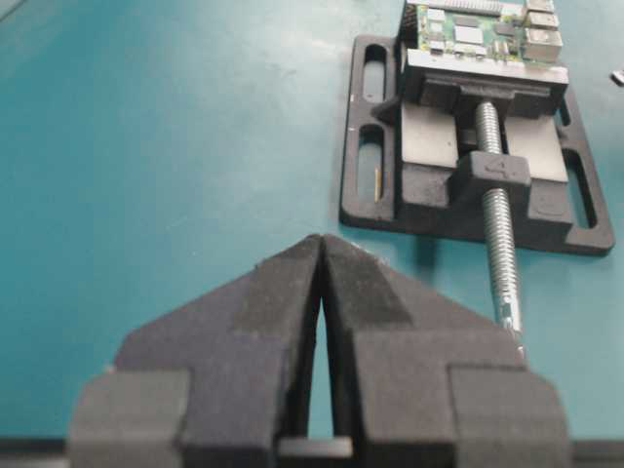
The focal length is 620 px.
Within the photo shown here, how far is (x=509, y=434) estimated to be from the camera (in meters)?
0.068

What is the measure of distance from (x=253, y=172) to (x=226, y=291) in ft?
0.969

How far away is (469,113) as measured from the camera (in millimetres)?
398

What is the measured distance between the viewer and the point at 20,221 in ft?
1.166

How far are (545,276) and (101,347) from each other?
9.78 inches

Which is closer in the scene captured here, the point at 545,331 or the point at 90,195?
the point at 545,331

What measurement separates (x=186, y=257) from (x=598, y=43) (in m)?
0.405

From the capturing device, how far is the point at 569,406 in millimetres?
308

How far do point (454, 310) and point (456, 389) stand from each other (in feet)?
0.063

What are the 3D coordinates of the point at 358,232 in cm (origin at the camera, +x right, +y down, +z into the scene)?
(3.4, 0.1, 36.9)

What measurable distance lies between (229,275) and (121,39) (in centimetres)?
24.0

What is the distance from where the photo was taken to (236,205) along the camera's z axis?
0.376 m

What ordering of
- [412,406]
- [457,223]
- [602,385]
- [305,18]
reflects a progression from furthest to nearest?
[305,18] > [457,223] > [602,385] > [412,406]

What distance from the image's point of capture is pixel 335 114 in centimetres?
43.9

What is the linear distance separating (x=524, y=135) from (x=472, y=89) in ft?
0.147

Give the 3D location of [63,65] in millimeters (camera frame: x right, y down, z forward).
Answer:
(-173, -120, 451)

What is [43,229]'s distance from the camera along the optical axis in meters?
0.353

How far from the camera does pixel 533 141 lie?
390 millimetres

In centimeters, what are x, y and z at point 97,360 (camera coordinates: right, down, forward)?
(-10.0, 6.4, 30.4)

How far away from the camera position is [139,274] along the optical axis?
338 mm

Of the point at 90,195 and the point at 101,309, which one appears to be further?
the point at 90,195

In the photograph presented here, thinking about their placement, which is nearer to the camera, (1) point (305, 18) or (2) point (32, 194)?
(2) point (32, 194)

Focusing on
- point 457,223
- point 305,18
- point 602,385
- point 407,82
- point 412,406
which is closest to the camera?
point 412,406
